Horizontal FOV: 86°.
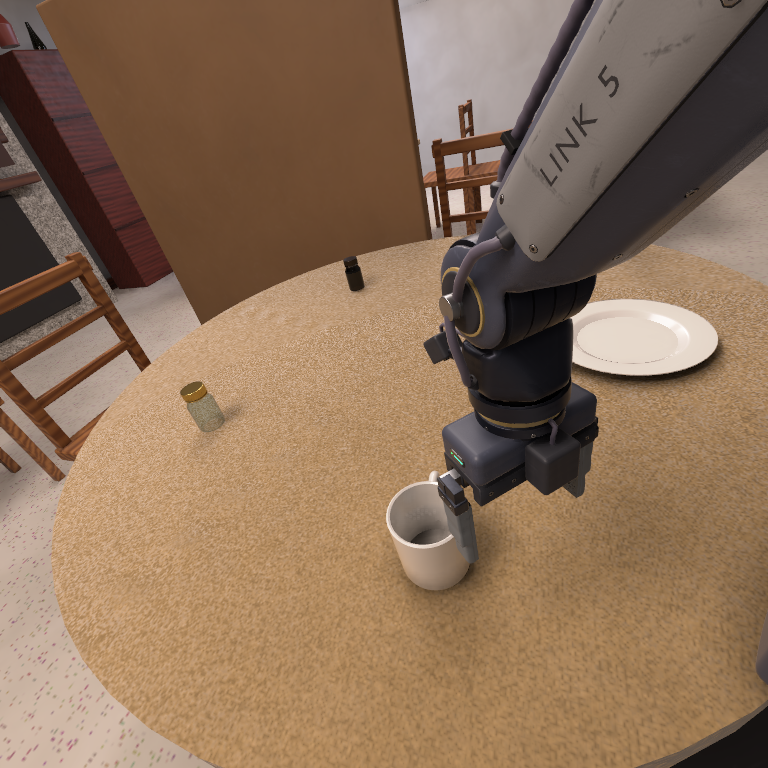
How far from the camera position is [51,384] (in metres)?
2.94

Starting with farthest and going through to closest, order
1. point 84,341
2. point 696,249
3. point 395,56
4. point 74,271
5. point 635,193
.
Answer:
point 84,341, point 696,249, point 74,271, point 395,56, point 635,193

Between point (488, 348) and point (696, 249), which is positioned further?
point (696, 249)

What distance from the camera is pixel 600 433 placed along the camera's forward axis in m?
0.59

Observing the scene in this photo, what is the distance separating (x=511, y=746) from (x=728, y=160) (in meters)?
0.43

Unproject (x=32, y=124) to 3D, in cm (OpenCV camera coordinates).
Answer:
(-312.3, -230.6, 367.4)

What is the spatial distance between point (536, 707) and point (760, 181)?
445.6cm

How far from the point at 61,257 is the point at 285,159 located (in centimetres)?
346.1

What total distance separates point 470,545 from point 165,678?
1.208 feet

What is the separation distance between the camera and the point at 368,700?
15.26 inches

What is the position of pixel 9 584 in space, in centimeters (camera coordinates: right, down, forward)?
(-140.5, 75.2, 155.1)

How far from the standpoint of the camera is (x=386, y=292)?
3.768 feet

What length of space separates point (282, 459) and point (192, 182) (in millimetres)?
1515

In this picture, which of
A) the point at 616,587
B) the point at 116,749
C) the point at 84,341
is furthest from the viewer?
the point at 84,341

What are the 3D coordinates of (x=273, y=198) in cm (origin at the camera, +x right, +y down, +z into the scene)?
(-43.3, -72.7, 161.9)

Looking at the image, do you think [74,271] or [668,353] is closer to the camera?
[668,353]

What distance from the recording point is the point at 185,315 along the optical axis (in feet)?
11.53

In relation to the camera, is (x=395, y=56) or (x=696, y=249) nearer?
(x=395, y=56)

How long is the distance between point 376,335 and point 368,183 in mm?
787

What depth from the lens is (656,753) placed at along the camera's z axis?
32.1cm

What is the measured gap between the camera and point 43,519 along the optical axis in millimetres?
1805

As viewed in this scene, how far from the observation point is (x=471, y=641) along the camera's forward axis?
409mm

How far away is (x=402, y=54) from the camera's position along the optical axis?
122.3 cm
